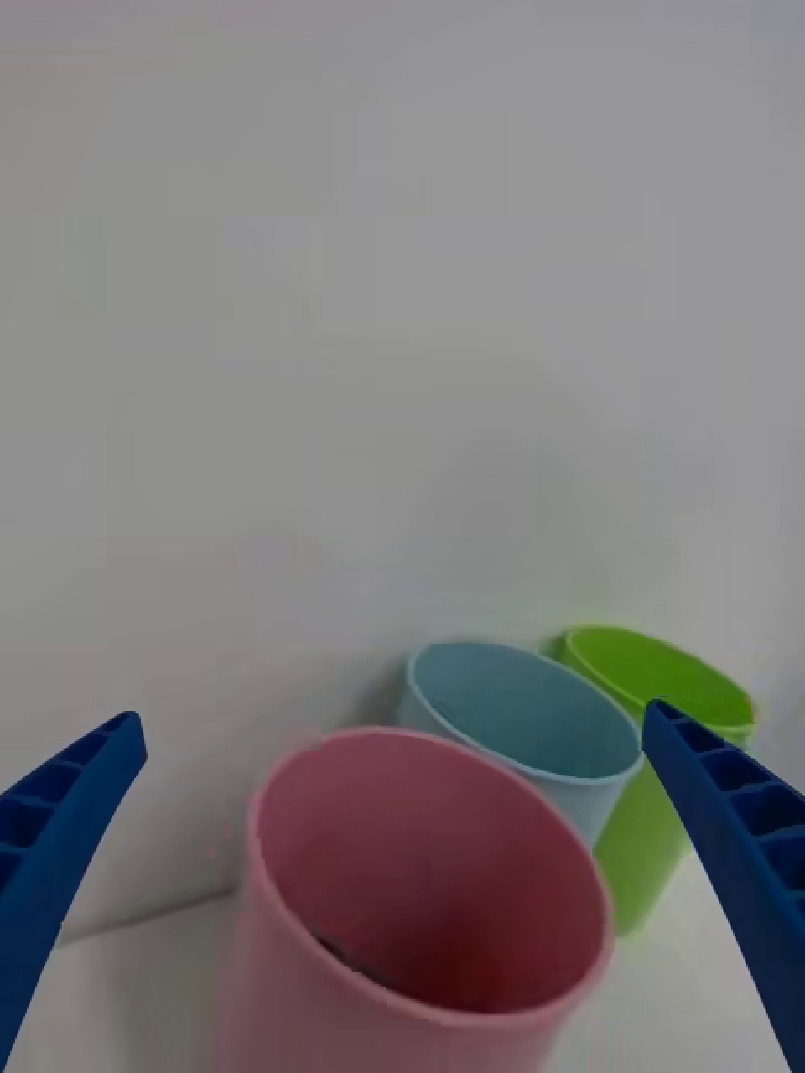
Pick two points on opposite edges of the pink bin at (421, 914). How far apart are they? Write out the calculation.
Actual span ≈ 15.7 cm
Opposite edges: (244, 900), (606, 900)
Apparent span = 606 - 244 = 362 px
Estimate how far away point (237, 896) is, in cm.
50.0
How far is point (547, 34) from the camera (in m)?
0.383
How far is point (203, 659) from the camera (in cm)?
40.8
